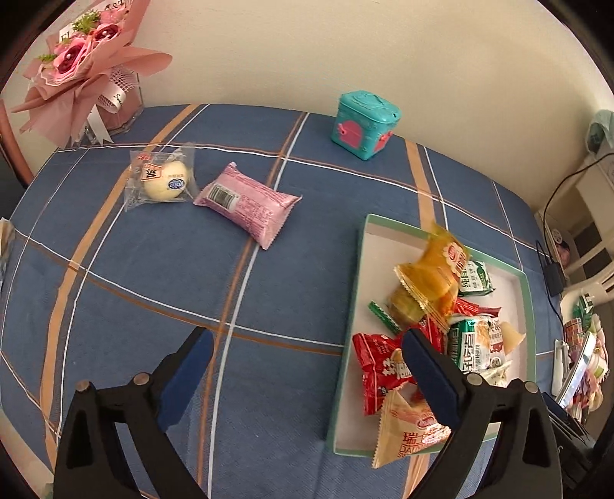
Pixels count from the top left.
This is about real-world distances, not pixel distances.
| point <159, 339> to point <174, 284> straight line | 6 cm |
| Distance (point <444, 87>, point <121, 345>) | 61 cm |
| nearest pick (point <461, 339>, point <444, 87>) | Point <461, 339> |
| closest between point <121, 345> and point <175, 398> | Point <175, 398> |
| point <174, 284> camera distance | 21 cm |
